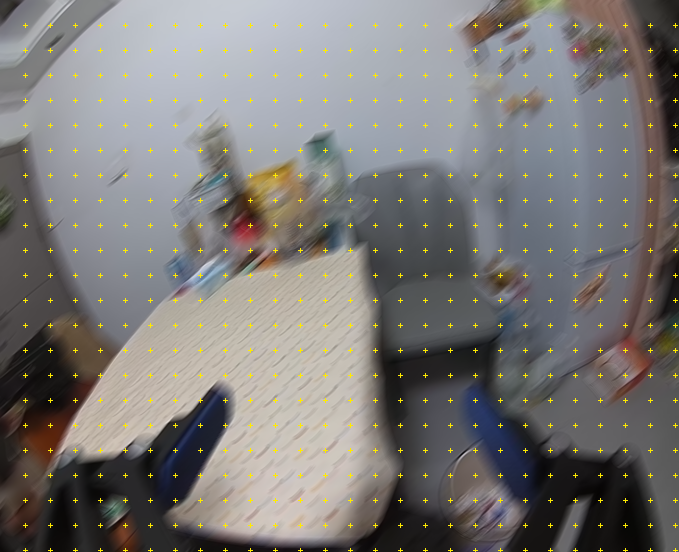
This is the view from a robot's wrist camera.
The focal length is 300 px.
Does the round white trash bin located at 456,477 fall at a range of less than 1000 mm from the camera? Yes.
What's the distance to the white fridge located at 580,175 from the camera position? 640 mm.
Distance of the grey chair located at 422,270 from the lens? 1197 mm.
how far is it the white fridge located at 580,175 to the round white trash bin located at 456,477 920 mm.
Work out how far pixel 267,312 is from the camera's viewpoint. 631 mm.
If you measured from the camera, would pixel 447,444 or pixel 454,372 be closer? Pixel 447,444.
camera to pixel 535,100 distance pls 691 mm.
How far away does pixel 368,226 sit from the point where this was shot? 1131 mm.
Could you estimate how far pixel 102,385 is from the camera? 510 mm.
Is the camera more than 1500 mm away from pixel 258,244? No.
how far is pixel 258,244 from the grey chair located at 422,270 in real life 666 mm.
